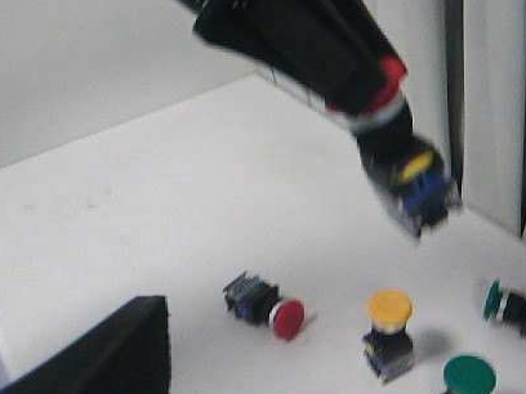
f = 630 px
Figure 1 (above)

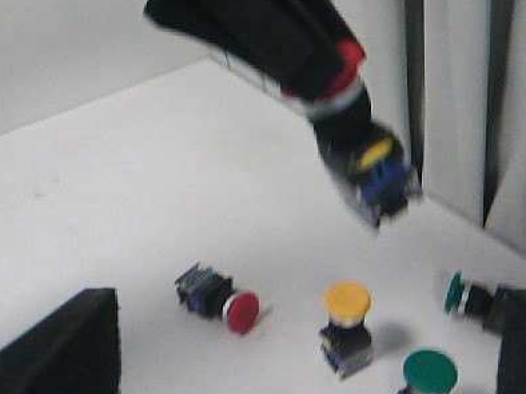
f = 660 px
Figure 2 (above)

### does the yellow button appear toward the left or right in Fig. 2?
Right

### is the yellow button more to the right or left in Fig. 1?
Right

